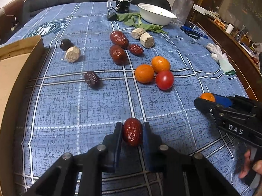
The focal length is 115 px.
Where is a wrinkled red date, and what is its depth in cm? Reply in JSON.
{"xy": [132, 131], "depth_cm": 11.1}
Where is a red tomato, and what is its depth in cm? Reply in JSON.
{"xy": [165, 79], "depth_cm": 16.3}
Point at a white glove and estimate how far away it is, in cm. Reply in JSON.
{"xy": [221, 59], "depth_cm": 27.6}
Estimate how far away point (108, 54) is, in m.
0.204
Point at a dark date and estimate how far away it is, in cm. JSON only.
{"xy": [91, 78], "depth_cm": 14.7}
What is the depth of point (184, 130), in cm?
14.6
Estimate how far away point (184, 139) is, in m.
0.139
